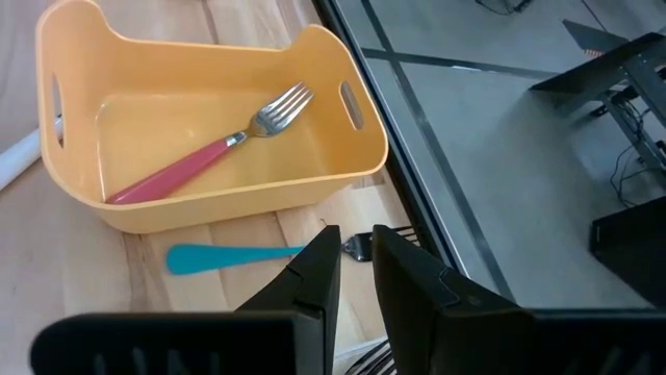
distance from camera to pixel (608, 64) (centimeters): 212
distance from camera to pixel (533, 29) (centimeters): 297
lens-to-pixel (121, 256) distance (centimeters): 22
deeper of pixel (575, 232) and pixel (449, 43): pixel (449, 43)
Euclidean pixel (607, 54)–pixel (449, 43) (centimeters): 95
